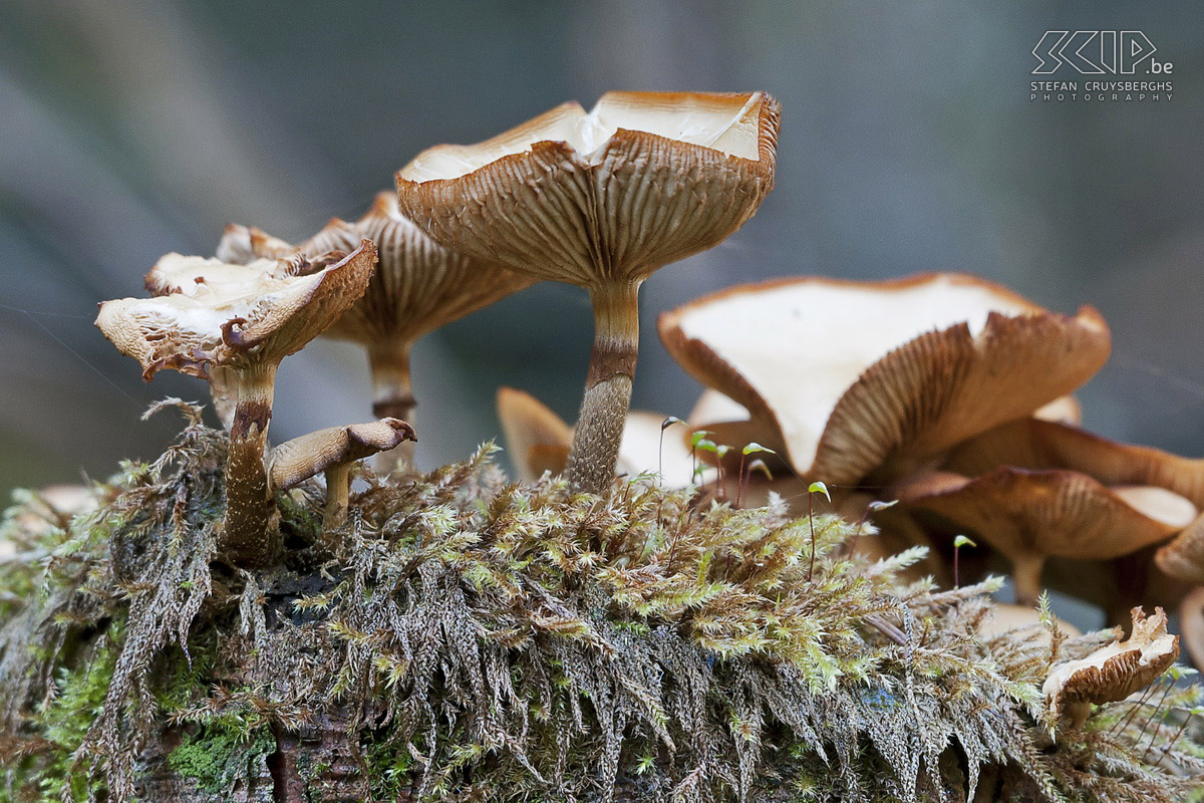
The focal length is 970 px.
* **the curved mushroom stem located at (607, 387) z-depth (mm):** 98
